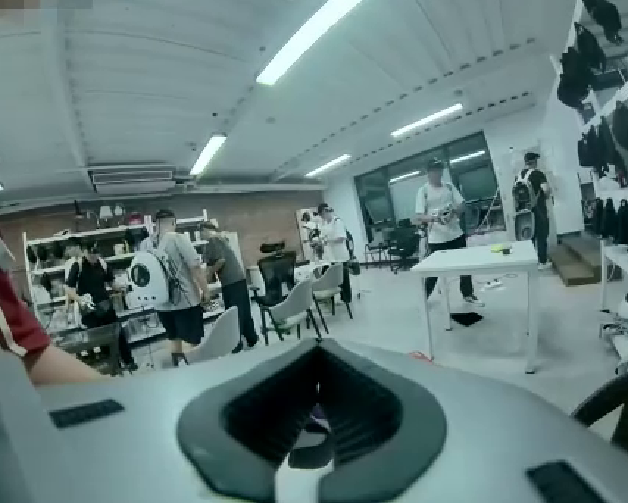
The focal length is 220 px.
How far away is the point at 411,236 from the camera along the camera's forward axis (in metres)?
4.402

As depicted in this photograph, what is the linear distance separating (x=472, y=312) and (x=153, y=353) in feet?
12.906

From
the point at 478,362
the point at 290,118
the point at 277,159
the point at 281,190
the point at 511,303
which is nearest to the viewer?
the point at 478,362

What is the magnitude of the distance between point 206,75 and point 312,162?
297.1 centimetres

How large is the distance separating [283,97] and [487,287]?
3550 millimetres

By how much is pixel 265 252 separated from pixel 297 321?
1.133 m

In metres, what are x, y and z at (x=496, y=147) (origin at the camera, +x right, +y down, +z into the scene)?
(3.513, -1.949, 3.214)

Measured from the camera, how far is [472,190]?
12.942ft

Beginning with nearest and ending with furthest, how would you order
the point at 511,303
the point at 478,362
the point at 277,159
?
the point at 478,362 < the point at 511,303 < the point at 277,159

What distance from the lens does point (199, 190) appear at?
396.5 cm

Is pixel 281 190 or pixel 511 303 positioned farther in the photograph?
pixel 281 190

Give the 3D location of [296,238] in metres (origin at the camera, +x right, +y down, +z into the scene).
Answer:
(-0.419, -0.294, 5.209)

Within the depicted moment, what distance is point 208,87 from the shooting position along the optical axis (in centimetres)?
187.6

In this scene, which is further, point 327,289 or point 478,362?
point 327,289

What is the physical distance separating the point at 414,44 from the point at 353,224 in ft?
12.023

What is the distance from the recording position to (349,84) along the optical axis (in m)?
2.302

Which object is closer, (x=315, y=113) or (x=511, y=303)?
(x=511, y=303)

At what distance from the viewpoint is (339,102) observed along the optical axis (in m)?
2.683

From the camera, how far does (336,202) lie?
197.75 inches

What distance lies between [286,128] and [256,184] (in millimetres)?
1727

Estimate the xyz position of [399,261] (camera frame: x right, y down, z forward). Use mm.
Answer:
(1883, 227, 4693)

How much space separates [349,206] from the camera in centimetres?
491.0

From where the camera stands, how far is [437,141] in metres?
3.897
